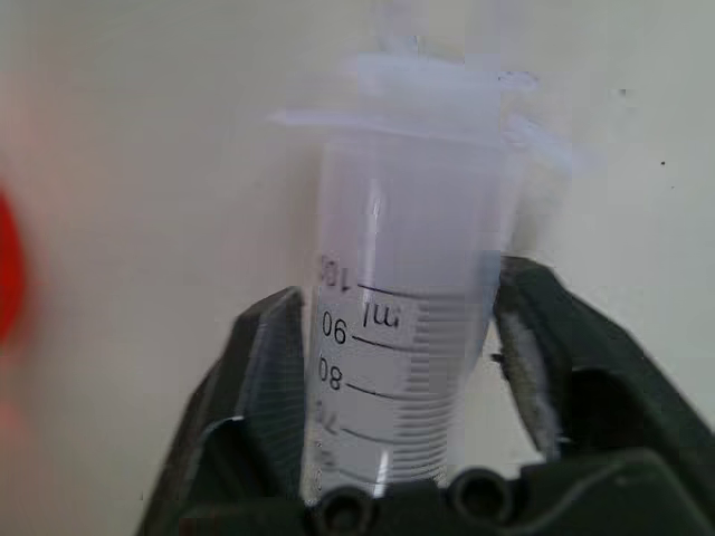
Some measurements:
camera range to the spot at pixel (408, 204): 0.078 meters
the spot at pixel (407, 465) depth: 0.093 meters
the spot at pixel (374, 241) distance to camera: 0.080 meters
the spot at pixel (294, 375) z distance from camera: 0.088 meters
the spot at pixel (476, 269) / the spot at pixel (374, 241) distance: 0.021 meters
measured depth of the spot at pixel (476, 269): 0.085 meters
